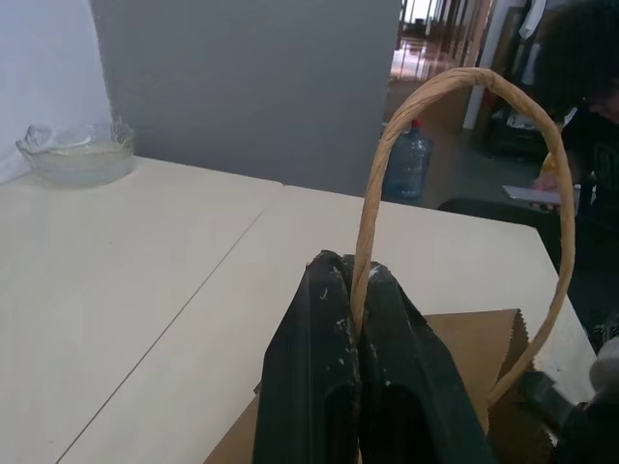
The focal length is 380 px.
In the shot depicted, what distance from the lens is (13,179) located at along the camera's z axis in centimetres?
59.0

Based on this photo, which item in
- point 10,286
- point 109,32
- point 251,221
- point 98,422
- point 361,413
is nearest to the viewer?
point 361,413

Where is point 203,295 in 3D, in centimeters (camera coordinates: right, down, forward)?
(-11.0, 6.2, 39.2)

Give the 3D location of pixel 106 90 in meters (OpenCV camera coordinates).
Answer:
(-0.397, -0.281, 0.733)

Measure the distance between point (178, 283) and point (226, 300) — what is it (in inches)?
2.36

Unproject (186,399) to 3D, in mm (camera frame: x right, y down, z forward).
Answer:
(-96, 126, 291)

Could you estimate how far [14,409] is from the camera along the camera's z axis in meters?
0.275

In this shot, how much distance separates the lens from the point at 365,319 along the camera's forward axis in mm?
68

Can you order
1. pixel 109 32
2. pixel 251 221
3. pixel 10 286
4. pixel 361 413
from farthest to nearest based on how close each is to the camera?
pixel 109 32, pixel 251 221, pixel 10 286, pixel 361 413

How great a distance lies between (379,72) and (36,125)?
0.567m

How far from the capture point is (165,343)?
33.6 centimetres

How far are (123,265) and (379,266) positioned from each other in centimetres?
41.3

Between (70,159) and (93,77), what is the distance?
24.6cm

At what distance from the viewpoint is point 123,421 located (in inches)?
10.71

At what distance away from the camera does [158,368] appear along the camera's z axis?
1.026ft

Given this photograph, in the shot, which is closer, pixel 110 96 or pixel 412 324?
pixel 412 324

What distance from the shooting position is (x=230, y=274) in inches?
16.68

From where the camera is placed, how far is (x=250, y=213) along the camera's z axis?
544 millimetres

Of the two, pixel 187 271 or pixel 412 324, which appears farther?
pixel 187 271

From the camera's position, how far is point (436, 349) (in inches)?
2.53

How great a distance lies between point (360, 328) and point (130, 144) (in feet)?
2.219

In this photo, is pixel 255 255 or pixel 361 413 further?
pixel 255 255

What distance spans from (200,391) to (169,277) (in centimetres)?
15.4
